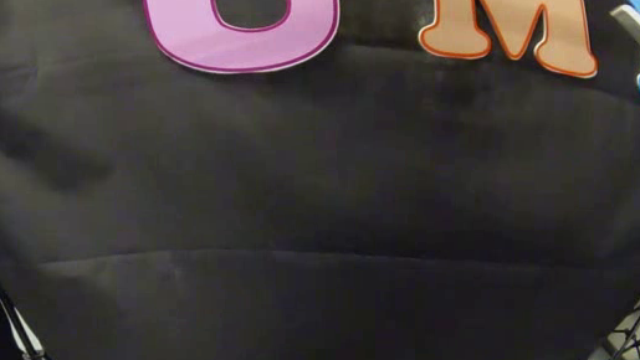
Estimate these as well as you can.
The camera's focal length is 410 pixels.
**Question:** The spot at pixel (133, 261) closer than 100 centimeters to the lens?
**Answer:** yes

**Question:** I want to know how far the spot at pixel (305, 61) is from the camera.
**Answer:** Estimated at 44.8 centimeters.

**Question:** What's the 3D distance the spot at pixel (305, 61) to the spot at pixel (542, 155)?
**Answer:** About 35.5 centimeters, straight-line.

